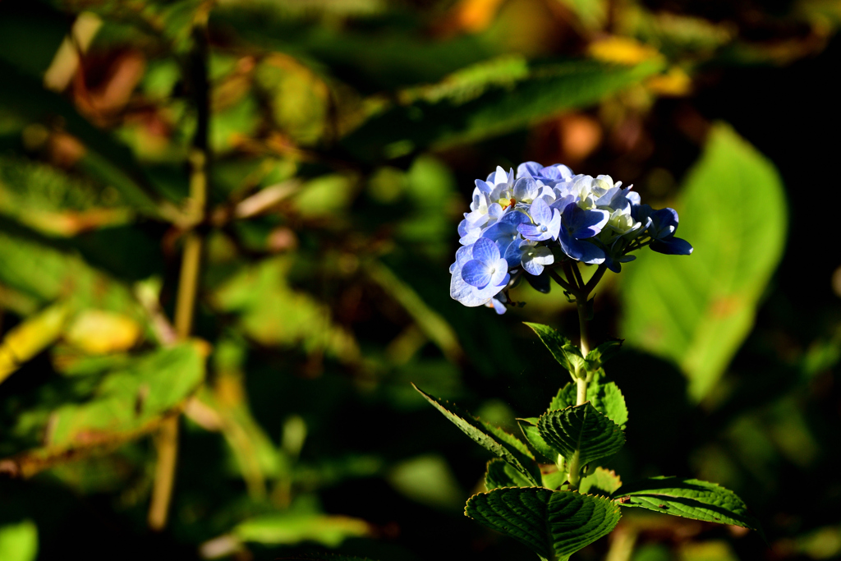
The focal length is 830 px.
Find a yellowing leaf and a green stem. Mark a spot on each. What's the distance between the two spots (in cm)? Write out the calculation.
Yellowing leaf: at (103, 332), depth ≈ 57.9 cm
Green stem: at (186, 267), depth ≈ 53.5 cm
Gap across the image ≈ 8.3 cm
Depth gap = 57.9 − 53.5 = 4.4 cm
Distance = √(gap across the image² + depth gap²) = √(8.3² + 4.4²) = 9.4 cm
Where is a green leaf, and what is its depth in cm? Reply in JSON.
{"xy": [489, 104], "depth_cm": 52.0}
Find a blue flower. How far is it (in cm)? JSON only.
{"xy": [470, 289], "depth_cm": 32.9}
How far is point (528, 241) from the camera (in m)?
0.329
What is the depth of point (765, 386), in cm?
58.5
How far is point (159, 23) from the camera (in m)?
0.458
